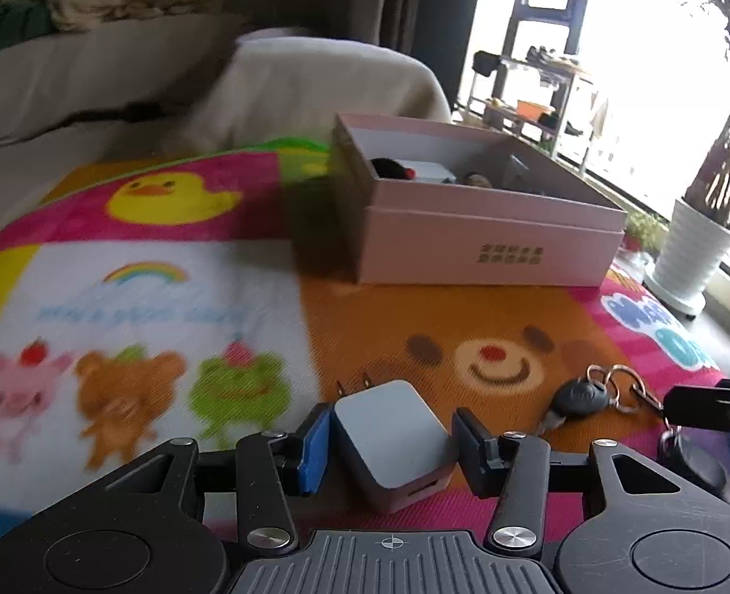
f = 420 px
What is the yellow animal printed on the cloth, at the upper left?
A duck

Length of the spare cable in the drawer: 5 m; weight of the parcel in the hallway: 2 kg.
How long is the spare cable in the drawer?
5 m

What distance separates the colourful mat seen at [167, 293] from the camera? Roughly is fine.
0.22 m or so.

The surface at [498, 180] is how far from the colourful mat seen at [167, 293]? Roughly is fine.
Approximately 0.35 m.

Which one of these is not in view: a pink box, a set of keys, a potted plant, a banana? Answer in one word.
Banana

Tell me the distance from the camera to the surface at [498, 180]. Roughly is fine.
I'd say 0.42 m.

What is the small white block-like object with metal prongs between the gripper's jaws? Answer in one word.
Charger

